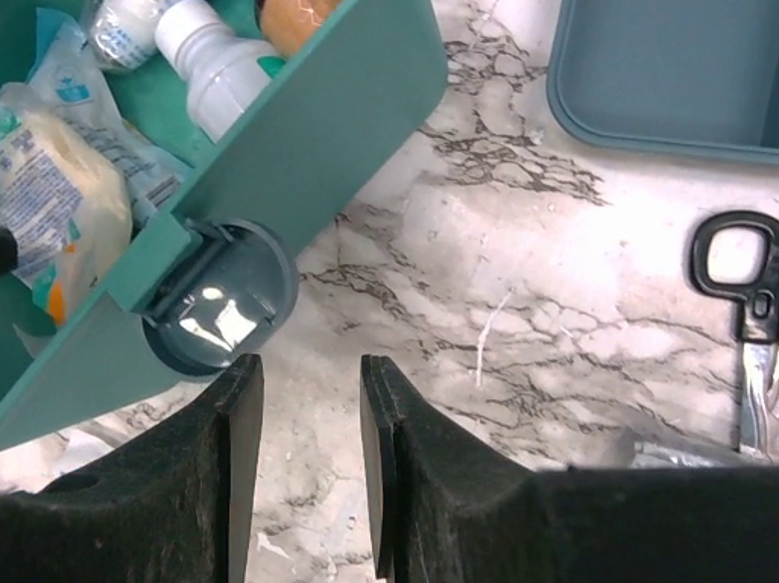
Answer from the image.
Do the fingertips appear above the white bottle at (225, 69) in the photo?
No.
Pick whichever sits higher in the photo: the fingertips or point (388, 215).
Point (388, 215).
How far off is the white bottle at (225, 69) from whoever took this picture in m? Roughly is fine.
~0.23 m.
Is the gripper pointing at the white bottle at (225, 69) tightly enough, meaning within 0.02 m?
No.
